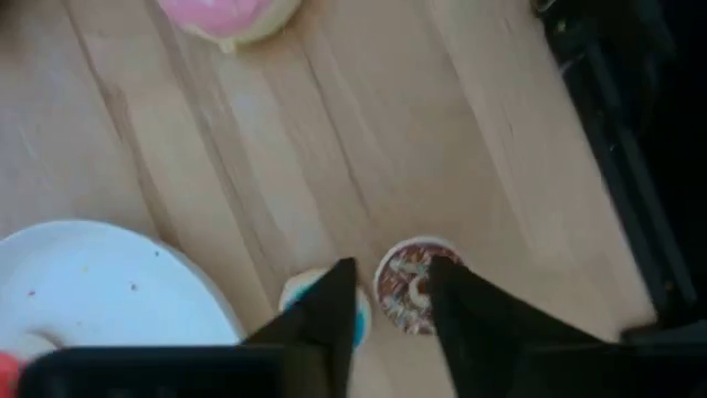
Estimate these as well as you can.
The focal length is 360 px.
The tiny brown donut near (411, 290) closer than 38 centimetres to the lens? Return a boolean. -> true
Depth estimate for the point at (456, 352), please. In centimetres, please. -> 8.3 centimetres
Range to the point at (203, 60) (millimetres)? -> 195 millimetres
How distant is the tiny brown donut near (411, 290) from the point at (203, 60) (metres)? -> 0.165 metres
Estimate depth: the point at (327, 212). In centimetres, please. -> 19.3 centimetres
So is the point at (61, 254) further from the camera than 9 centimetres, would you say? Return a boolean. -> true
